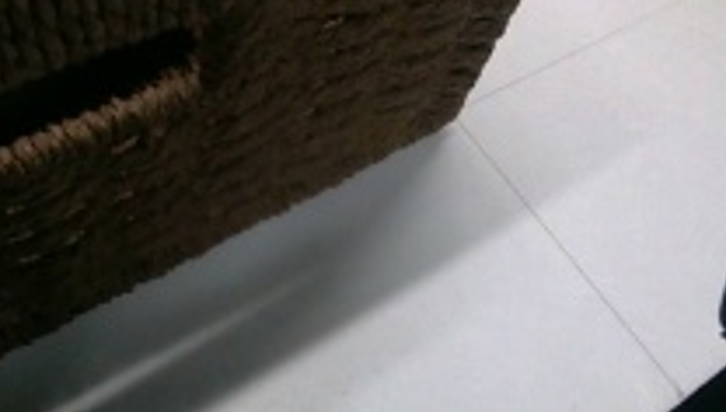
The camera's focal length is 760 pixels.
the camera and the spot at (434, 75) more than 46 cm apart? no
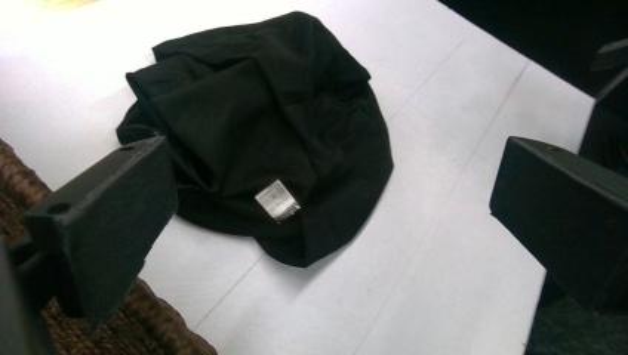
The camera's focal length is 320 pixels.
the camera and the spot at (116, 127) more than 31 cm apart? no
